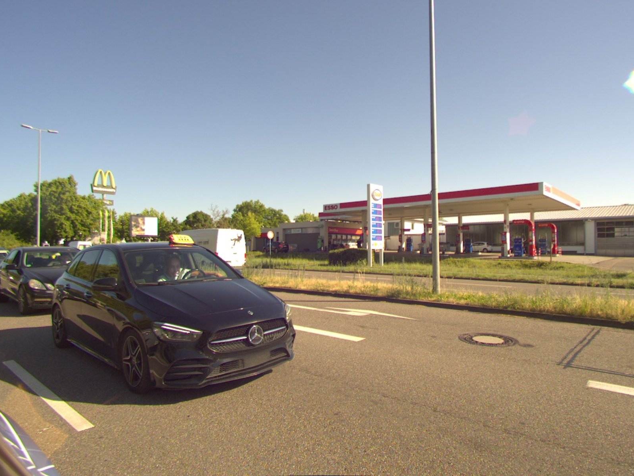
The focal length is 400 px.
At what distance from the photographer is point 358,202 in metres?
42.6

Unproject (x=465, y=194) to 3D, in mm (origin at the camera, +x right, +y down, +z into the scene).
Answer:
(13110, -3736, 34437)

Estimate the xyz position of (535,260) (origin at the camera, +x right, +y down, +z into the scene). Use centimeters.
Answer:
(1873, 183, 3328)

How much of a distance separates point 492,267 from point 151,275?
27.4 m

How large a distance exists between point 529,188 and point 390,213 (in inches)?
695

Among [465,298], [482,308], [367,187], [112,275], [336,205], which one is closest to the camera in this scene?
[112,275]

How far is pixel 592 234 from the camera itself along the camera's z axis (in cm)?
4729

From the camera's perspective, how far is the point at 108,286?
441cm

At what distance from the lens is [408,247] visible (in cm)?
5186

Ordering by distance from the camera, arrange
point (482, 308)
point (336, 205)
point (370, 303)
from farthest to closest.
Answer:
1. point (336, 205)
2. point (370, 303)
3. point (482, 308)

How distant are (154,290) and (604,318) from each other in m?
7.75

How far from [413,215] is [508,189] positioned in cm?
1796

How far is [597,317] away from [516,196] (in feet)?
90.0

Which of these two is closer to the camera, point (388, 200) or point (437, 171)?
point (437, 171)

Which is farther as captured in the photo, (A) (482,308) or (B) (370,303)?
(B) (370,303)

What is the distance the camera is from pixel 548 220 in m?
50.3

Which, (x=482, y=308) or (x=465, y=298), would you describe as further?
(x=465, y=298)

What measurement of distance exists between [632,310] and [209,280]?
726 centimetres

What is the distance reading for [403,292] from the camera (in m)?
10.1

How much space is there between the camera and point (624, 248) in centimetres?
4529

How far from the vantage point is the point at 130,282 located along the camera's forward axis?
173 inches

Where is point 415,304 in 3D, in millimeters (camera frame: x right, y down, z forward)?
(2332, 1521, 9236)

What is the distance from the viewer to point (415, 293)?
10.0m
